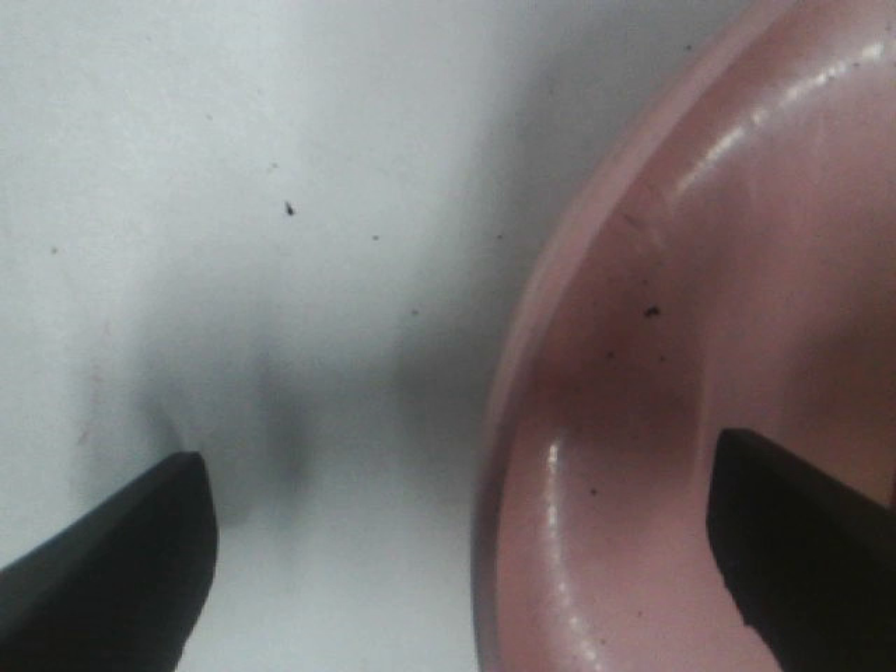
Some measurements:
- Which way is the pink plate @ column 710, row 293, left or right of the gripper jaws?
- right
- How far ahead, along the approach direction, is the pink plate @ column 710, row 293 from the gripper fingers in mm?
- 13 mm
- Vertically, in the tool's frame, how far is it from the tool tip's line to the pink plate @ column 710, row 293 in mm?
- 31 mm up
